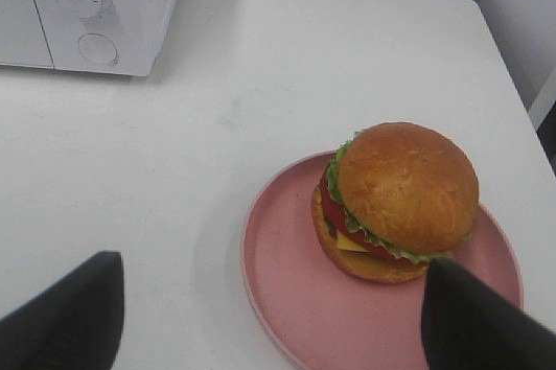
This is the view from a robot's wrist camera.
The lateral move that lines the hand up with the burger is eight centimetres to the right.
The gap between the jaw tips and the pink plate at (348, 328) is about twenty-five centimetres.
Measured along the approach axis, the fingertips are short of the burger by nineteen centimetres.
